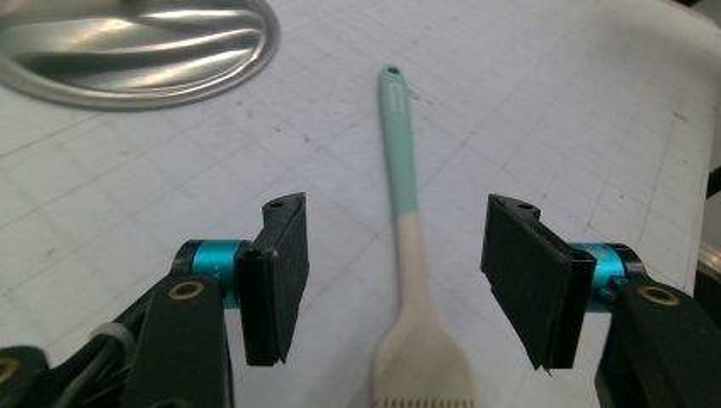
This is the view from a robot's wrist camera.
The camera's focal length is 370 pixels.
(1) Would you mind estimating how wide the mint-green handle is?
Solution: 0.5 in
